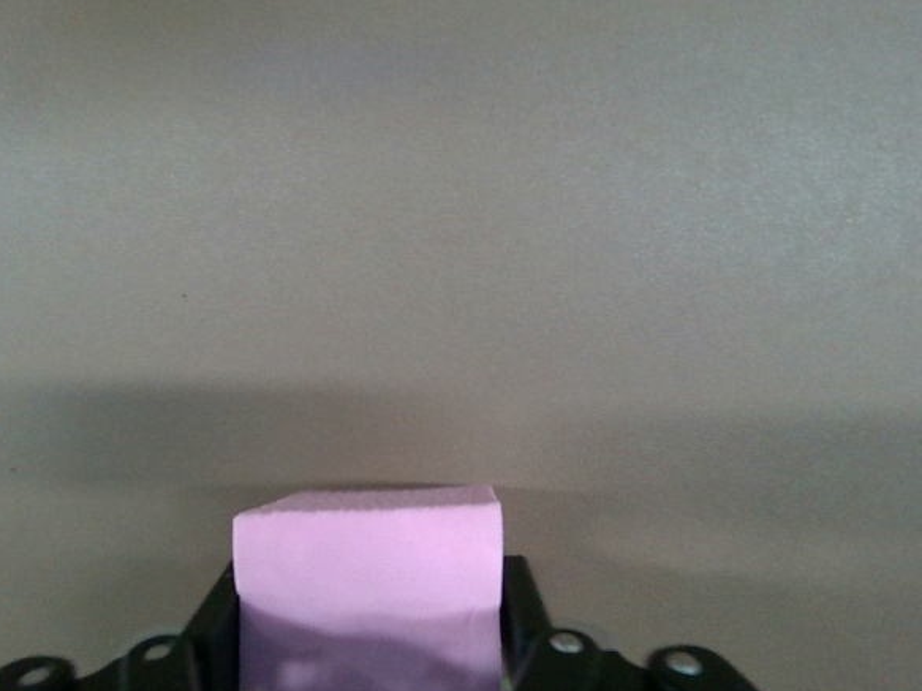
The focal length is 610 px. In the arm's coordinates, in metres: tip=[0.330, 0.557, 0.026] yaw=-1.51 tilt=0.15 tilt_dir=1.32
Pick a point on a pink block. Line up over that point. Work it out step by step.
Pink block: pixel (367, 607)
Spot straight below the gripper: (379, 579)
Offset right in the picture ~ 0.006 m
Offset up in the picture ~ 0.012 m (as if seen from straight overhead; perspective puts the point's pixel below the landing spot)
Picture right, in the arm's axes = (cos(yaw), sin(yaw)) = (cos(-1.51), sin(-1.51)) = (0.061, -0.998)
Picture up, in the arm's axes = (-sin(yaw), cos(yaw)) = (0.998, 0.061)
Move = offset right * picture right + offset up * picture up = 0.006 * (0.061, -0.998) + 0.012 * (0.998, 0.061) = (0.012, -0.005) m
Target = tip + move = (0.330, 0.557) + (0.012, -0.005) = (0.342, 0.552) m
Length of the move = sqrt(0.012**2 + (-0.005)**2) = 0.013 m
Lined up to begin with (within 0.02 m)? 0.013 < 0.02, so yes
